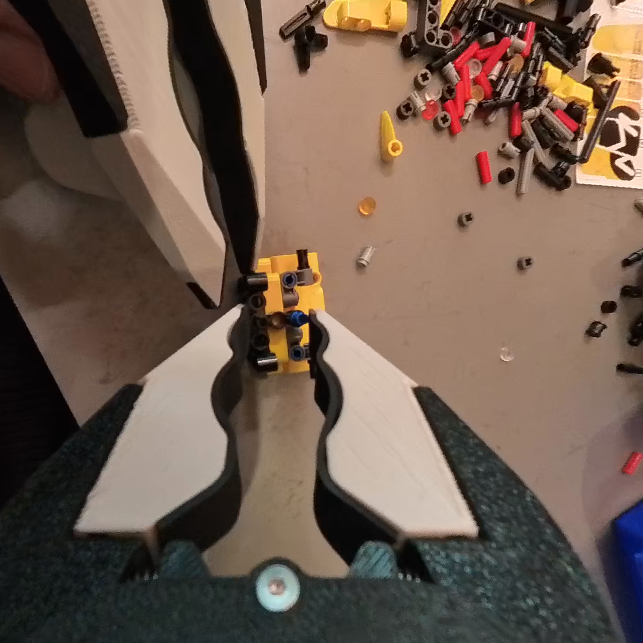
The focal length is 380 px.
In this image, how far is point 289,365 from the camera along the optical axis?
175mm

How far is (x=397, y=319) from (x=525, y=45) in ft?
0.50

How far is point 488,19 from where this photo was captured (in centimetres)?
20.5

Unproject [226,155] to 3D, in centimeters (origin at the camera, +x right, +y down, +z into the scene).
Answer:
(-3.5, -5.8, 13.6)

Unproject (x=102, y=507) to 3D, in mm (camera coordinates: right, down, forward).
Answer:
(-39, 33, 60)

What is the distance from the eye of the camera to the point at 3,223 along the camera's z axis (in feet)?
0.48

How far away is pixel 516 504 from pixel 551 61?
0.24 m

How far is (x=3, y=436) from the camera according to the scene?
5.74 inches

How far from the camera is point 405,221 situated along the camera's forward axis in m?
0.20

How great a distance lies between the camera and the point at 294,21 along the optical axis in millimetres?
179

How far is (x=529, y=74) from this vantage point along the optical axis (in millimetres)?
216

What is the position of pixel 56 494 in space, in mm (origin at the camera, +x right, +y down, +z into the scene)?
(-48, 31, 62)

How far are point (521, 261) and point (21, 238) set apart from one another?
0.810 ft

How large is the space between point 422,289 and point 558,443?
13.7 centimetres

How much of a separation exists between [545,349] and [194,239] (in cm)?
21.5

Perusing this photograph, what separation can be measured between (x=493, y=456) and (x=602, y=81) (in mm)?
257

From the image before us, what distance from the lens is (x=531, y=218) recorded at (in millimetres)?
230

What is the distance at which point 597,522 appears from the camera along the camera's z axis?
10.25 inches
